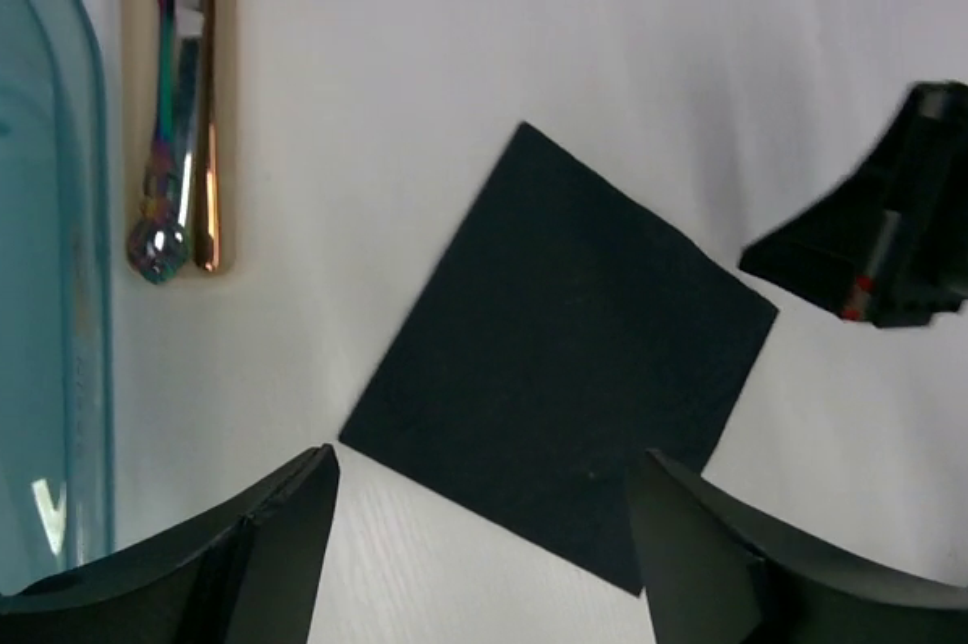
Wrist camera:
Can you tell me the distance from the gripper's fingers to the utensils at [178, 146]? Report lengths in centimetres. About 23.5 cm.
fingers to the tub at [41, 243] how far
Report lengths in centimetres. About 25.3 cm.
